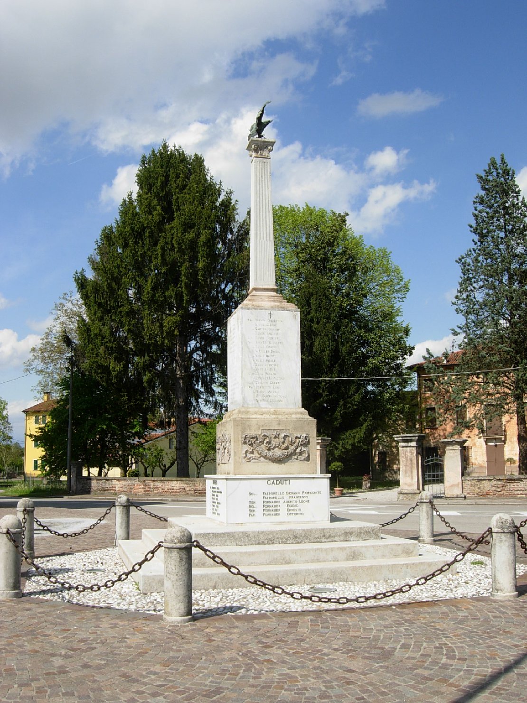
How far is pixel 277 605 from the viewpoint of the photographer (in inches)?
283

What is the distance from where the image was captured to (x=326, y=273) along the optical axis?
37.3 m

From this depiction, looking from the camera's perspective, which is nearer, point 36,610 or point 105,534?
point 36,610

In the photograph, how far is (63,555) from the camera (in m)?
11.0

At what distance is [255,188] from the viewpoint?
11109 mm

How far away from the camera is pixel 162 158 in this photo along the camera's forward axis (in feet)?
109

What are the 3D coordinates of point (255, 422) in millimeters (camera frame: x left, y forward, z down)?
(129, 9797, 1094)

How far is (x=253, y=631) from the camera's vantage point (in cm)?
604

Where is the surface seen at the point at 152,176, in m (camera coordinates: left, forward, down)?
(5.75, 32.75, -9.05)

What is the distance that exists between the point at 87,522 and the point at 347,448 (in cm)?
1878

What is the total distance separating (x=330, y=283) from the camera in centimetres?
3688

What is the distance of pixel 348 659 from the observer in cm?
521

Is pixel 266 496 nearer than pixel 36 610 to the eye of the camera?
No

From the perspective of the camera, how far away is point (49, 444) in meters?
33.2

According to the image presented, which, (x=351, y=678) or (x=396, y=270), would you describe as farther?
(x=396, y=270)

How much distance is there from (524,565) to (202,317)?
2382cm

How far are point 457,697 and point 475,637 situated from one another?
58.8 inches

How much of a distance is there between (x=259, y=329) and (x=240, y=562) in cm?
372

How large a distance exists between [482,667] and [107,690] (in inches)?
115

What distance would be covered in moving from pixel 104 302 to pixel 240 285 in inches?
275

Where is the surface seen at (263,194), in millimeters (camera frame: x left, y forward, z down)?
(-4, 11133, -2767)

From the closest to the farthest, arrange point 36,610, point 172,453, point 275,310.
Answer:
point 36,610 < point 275,310 < point 172,453

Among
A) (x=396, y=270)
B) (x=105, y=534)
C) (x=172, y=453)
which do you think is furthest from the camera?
(x=172, y=453)
